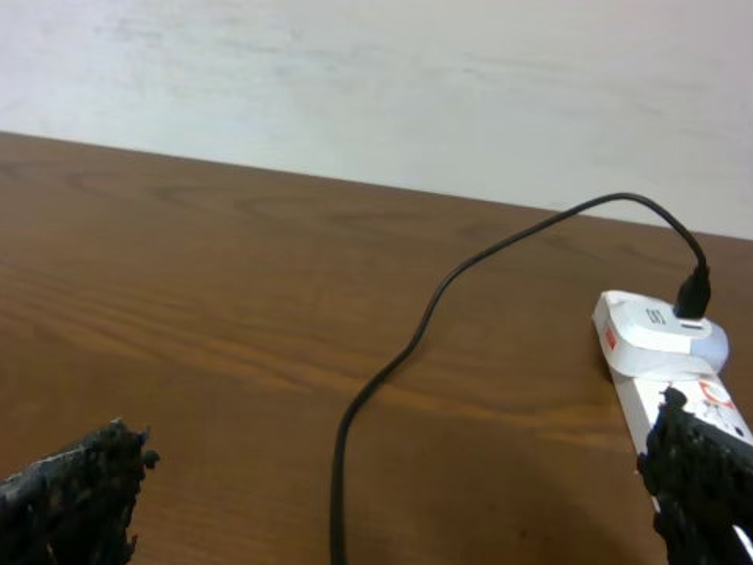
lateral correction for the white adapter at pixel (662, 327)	right
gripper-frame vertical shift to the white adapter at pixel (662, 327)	down: 8.7cm
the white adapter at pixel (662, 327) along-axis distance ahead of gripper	20.4cm
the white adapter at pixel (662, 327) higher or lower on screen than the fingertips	higher
